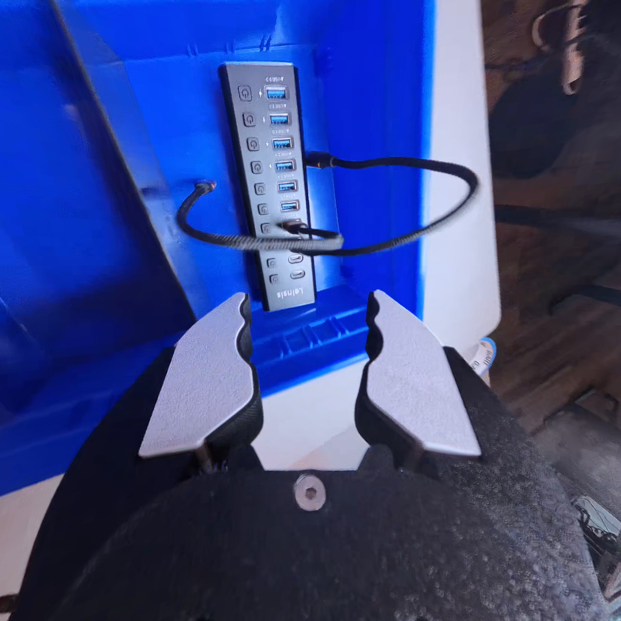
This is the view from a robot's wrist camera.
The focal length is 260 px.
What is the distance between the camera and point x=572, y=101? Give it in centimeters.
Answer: About 103.0 centimeters
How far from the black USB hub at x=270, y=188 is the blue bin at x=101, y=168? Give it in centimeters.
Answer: About 11.2 centimeters
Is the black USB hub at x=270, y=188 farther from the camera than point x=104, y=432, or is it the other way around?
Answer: The black USB hub at x=270, y=188
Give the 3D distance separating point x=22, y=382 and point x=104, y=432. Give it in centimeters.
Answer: About 19.5 centimeters
